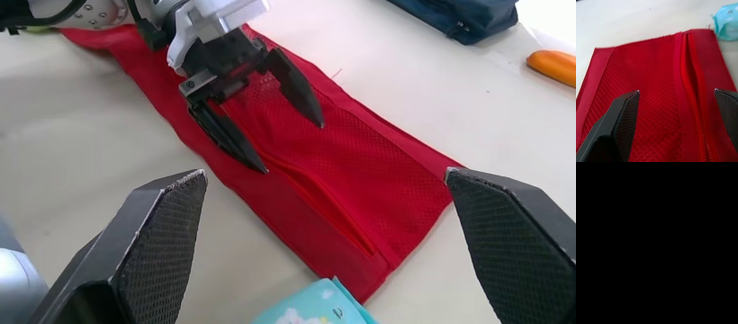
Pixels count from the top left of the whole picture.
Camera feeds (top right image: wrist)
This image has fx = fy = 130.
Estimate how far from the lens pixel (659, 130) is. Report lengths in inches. 4.5
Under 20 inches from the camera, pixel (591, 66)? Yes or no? Yes
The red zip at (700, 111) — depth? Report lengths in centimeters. 11.0
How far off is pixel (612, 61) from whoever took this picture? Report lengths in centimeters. 20.0
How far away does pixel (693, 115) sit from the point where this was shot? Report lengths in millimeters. 108
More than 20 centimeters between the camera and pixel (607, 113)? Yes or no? No
